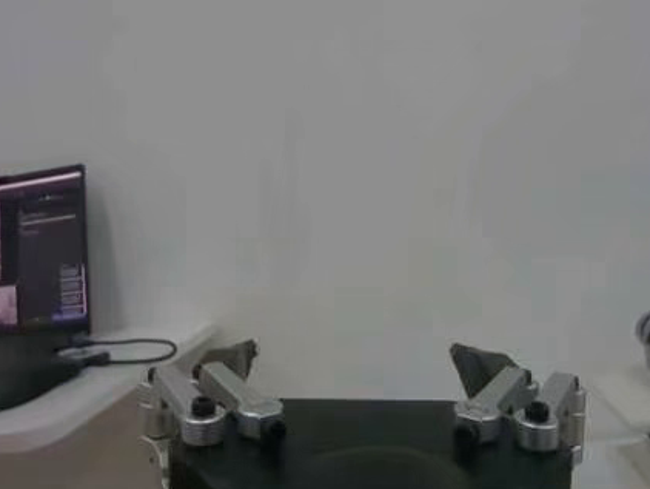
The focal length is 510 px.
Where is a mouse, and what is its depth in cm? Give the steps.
Location: (6, 386)
Endpoints: (23, 363), (28, 400)
Apparent span = sqrt((28 - 23)**2 + (400 - 363)**2) = 37 px
True span ~ 3.7 cm
Depth = focal length * true span / apparent span = 510 * 3.7 / 37 = 51.0 cm
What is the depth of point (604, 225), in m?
0.631
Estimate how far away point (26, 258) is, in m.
0.732
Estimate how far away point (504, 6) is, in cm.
64.0
